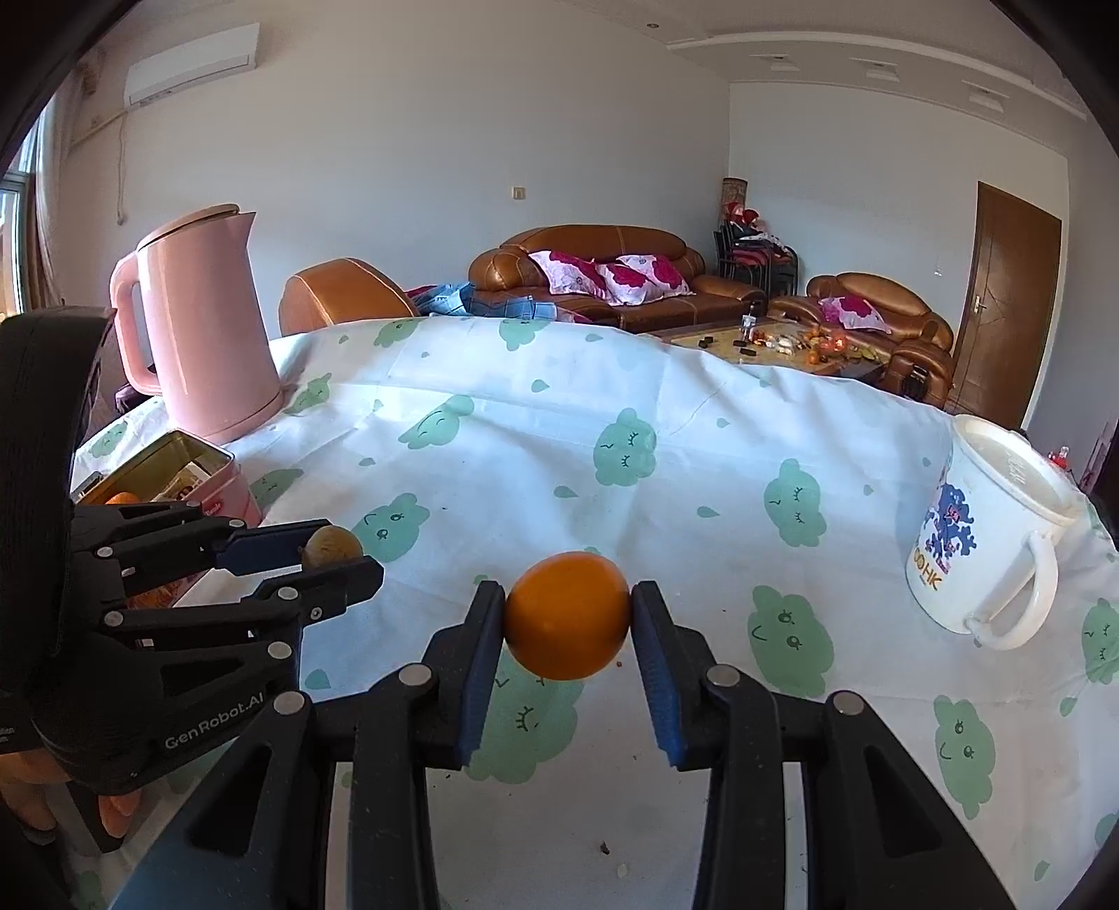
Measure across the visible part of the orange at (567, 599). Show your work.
Actual size ≈ 3.6 cm
Edges: (567, 552), (567, 680)
Size in pixels = 680 − 552 = 128 px
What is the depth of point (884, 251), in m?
2.55
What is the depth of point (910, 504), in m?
0.22
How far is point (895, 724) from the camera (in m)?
0.12
